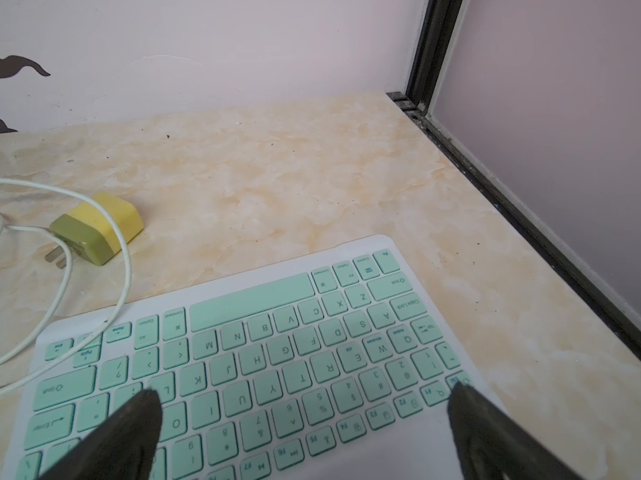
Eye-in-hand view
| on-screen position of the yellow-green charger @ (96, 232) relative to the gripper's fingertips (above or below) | Above. |
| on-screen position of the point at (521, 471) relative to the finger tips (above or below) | Below. |
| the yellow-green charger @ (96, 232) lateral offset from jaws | Left by 6 inches. |
